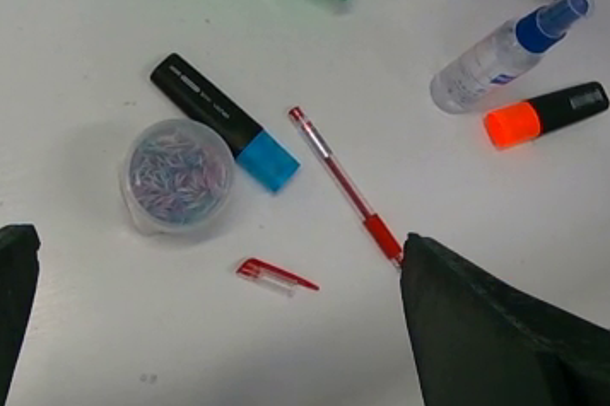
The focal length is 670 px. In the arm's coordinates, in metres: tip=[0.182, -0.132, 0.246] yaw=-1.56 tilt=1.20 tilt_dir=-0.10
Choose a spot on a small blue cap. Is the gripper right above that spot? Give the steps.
Small blue cap: pixel (263, 159)
Spot straight below the gripper: (114, 325)
Offset right in the image ≈ 0.081 m
Offset up in the image ≈ 0.098 m
Image right, in the arm's axes = (cos(yaw), sin(yaw)) = (cos(-1.56), sin(-1.56)) = (0.011, -1.000)
Image up, in the arm's axes = (-sin(yaw), cos(yaw)) = (1.000, 0.011)
Move = offset right * image right + offset up * image up = 0.081 * (0.011, -1.000) + 0.098 * (1.000, 0.011) = (0.099, -0.080) m
New position = tip + move = (0.182, -0.132) + (0.099, -0.080) = (0.281, -0.212) m
Distance to move = sqrt(0.099^2 + (-0.080)^2) = 0.127 m
Lined up (within 0.02 m)? 0.127 >= 0.02, so no
